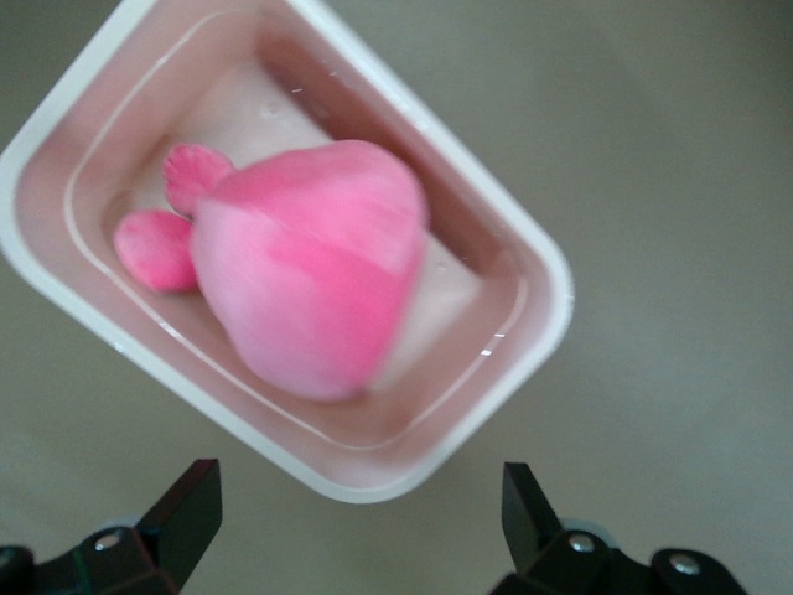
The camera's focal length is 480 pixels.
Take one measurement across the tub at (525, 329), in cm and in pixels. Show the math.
Actual size ≈ 34.9 cm
Opposite edges: (73, 62), (503, 401)
Size in the image = √((503 − 73)² + (401 − 62)²) = 548 px
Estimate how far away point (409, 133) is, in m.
0.338
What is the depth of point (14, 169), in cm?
28.8
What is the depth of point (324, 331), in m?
0.275
